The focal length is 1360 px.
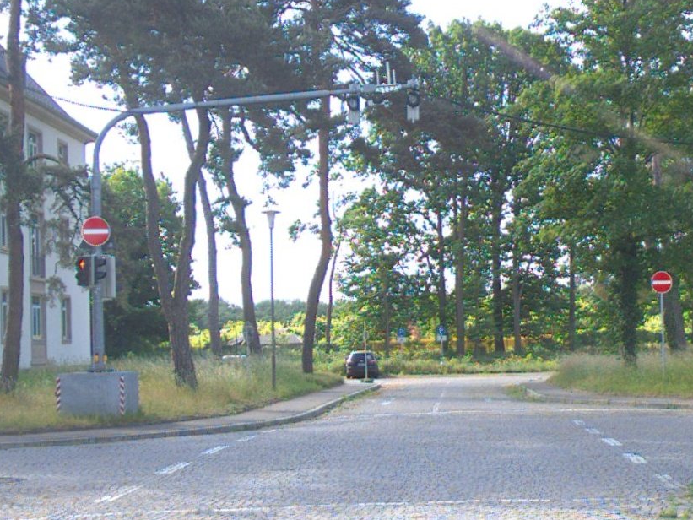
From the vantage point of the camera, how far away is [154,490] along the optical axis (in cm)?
1591

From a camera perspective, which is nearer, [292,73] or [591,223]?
[292,73]

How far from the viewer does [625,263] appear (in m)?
41.8

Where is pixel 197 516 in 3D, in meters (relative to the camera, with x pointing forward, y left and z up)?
(13.19, 1.42, -2.34)

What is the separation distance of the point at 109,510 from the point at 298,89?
22.2 metres

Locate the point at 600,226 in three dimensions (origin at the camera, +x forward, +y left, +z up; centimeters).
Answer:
(4090, -769, 99)

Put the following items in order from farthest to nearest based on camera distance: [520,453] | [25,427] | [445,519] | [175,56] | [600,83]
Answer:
[600,83], [175,56], [25,427], [520,453], [445,519]

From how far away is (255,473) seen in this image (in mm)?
17426

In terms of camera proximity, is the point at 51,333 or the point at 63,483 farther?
the point at 51,333

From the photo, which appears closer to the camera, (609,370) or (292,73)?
(292,73)

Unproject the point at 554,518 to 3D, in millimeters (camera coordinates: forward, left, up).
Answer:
(11697, -1811, -2148)

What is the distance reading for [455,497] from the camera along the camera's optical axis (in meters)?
13.7

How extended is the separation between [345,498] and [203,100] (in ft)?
82.1

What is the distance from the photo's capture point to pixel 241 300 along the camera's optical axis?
65.8m

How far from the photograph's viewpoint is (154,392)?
123ft

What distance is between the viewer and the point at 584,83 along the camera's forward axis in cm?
3926

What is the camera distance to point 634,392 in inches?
1503

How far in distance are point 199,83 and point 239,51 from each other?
253 centimetres

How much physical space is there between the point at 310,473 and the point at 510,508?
188 inches

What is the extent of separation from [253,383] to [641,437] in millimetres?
20147

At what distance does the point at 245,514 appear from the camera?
42.9 ft

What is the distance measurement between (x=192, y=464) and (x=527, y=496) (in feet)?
22.5

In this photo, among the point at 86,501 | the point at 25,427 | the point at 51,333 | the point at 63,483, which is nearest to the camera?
the point at 86,501
